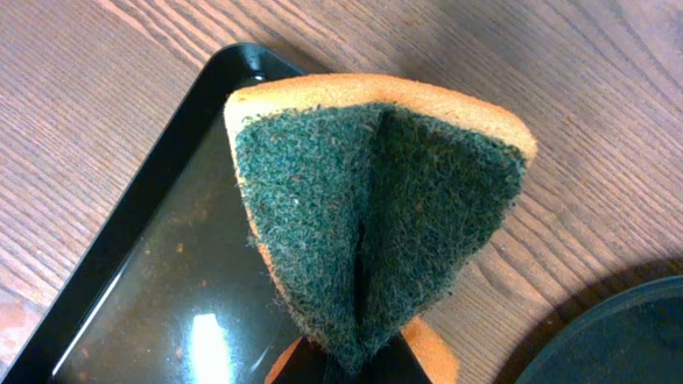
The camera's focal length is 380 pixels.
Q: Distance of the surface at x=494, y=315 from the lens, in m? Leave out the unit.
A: 0.267
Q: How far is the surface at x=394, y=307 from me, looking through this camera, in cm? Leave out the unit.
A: 6.8
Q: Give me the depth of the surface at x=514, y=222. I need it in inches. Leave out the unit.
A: 10.7
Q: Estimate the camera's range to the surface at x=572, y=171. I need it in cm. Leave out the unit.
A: 27.4
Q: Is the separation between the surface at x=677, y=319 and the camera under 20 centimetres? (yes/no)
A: no
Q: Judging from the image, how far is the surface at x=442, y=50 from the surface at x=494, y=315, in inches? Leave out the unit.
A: 7.7
